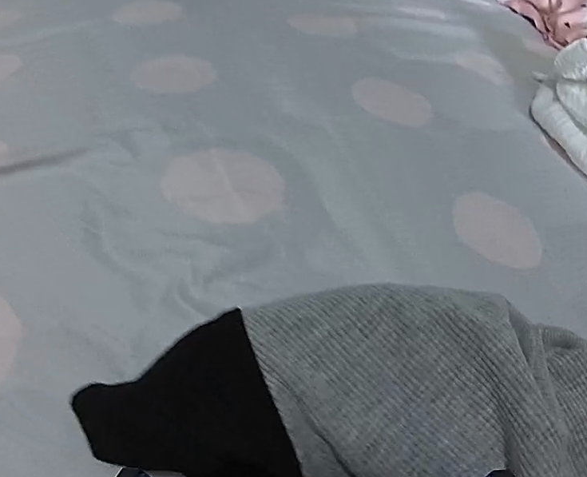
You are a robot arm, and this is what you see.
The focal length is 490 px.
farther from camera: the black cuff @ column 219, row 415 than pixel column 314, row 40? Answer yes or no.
No.
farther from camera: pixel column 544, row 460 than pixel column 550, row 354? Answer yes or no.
No.
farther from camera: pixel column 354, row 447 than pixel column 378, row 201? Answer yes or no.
No.
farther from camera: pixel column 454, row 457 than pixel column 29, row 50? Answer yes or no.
No.
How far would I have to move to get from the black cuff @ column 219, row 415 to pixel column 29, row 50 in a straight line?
400 mm.
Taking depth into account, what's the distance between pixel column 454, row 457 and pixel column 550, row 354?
63 mm.
